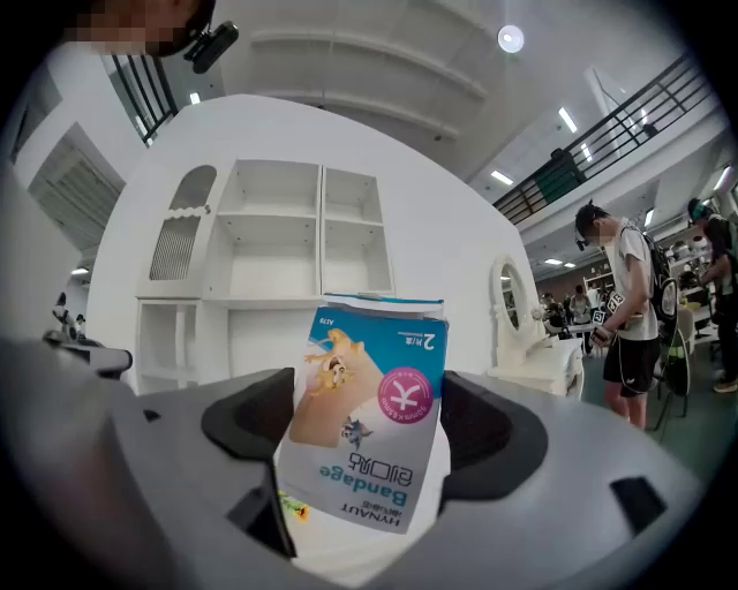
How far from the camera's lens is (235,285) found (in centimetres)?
68.7

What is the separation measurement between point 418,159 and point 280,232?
4.674ft

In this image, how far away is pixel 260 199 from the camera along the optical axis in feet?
2.642

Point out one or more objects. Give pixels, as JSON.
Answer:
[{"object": "box", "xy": [366, 398]}]

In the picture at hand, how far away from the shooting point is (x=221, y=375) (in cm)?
52.1

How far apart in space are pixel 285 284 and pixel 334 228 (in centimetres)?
34.5

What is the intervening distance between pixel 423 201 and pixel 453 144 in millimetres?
4793

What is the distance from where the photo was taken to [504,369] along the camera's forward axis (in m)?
0.917

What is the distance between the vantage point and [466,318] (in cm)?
105.1

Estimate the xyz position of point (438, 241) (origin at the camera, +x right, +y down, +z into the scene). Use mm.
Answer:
(479, -330, 1131)

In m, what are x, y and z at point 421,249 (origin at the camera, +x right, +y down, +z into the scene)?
(0.329, -0.251, 1.058)

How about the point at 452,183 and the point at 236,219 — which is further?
the point at 452,183

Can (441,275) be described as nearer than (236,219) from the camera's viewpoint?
No

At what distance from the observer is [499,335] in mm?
1061

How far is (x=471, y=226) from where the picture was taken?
132.5 cm

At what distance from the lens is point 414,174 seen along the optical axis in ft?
4.142

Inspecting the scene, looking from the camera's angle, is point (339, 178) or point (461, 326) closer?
point (339, 178)

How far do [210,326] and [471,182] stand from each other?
6266 millimetres
